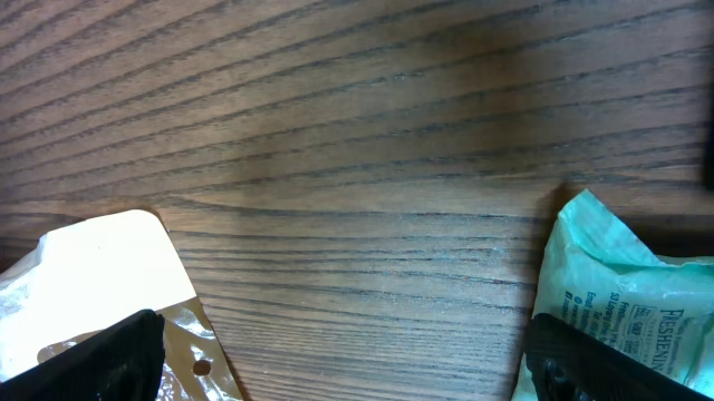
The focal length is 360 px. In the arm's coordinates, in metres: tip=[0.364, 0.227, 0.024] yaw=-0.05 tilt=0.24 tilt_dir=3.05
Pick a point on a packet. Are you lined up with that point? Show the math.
Packet: at (633, 295)
Spot straight below the gripper: (375, 266)
Offset right in the image: about 0.066 m
Offset up in the image: about 0.014 m (as if seen from straight overhead; perspective puts the point's pixel below the landing spot)
Image right, in the arm's axes = (cos(yaw), sin(yaw)) = (cos(-0.05), sin(-0.05)) = (0.999, -0.050)
Image up, in the arm's axes = (-sin(yaw), cos(yaw)) = (0.050, 0.999)
Move = offset right * image right + offset up * image up = 0.066 * (0.999, -0.050) + 0.014 * (0.050, 0.999) = (0.067, 0.011) m
Goal = tip + move = (0.364, 0.227) + (0.067, 0.011) = (0.431, 0.238) m
Distance to move = sqrt(0.067^2 + 0.011^2) = 0.068 m
Lined up (within 0.02 m)? 0.068 >= 0.02, so no
